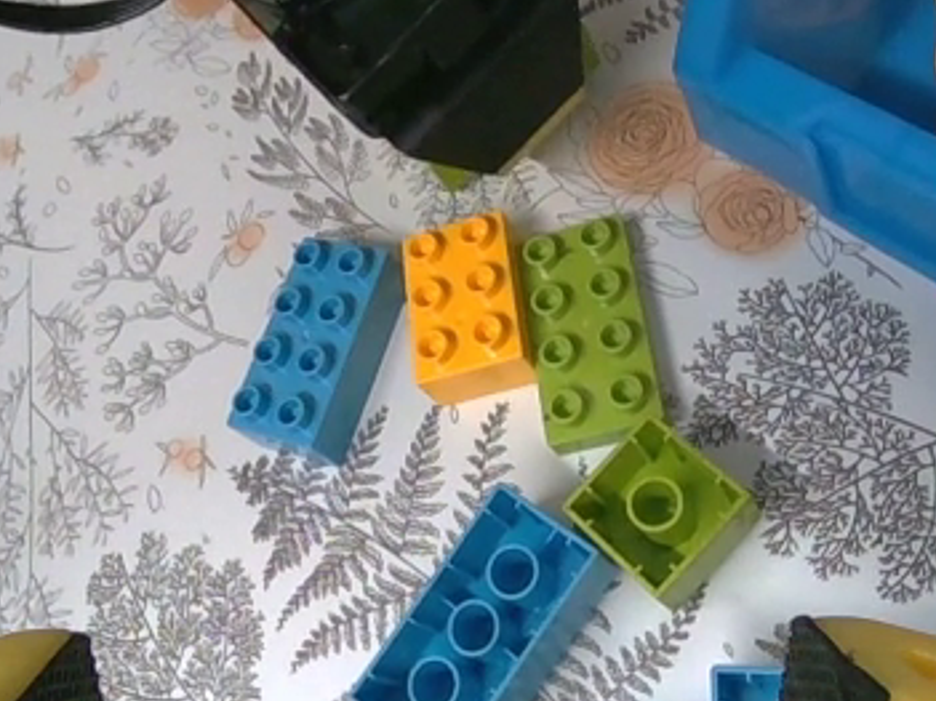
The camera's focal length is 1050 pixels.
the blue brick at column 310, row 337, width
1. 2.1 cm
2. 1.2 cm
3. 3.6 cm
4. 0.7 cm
3.
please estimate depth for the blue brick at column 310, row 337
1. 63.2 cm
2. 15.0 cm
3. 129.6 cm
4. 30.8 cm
4.
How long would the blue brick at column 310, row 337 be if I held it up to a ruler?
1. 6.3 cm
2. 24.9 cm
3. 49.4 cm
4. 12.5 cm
1.
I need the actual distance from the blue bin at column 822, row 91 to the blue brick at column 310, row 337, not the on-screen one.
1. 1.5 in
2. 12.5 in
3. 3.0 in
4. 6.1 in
4.
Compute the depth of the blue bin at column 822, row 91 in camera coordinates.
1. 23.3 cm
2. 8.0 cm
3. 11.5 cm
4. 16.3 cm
1.
